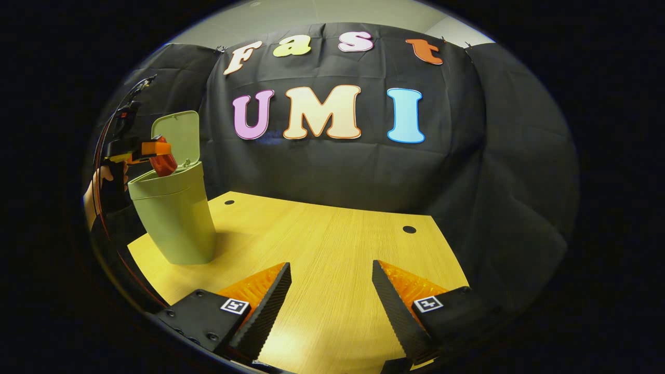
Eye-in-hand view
Does the point at (x=360, y=285) lie farther from the camera than the desk at pixel (x=332, y=244)?
Nope

Is a black cloth wall visible?
Yep

